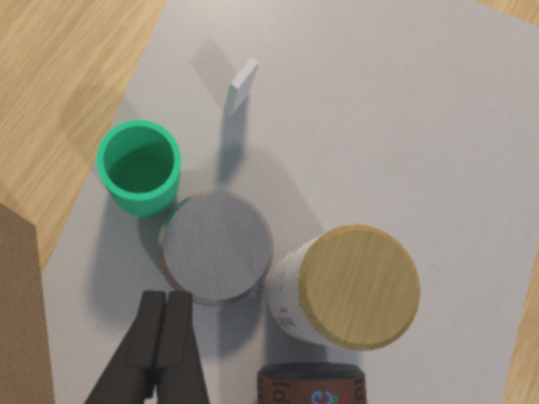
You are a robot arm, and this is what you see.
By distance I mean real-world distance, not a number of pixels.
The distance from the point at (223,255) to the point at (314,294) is 9.3cm.
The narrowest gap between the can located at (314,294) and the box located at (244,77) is 12.2cm.
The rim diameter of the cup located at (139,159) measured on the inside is 4.7cm.
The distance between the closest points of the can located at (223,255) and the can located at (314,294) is 0.6cm.
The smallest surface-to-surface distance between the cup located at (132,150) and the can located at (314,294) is 9.4cm.
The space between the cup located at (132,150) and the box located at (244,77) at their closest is 6.1cm.
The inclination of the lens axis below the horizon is 73 degrees.
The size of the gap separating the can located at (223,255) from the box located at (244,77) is 7.1cm.
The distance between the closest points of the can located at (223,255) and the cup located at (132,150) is 0.6cm.
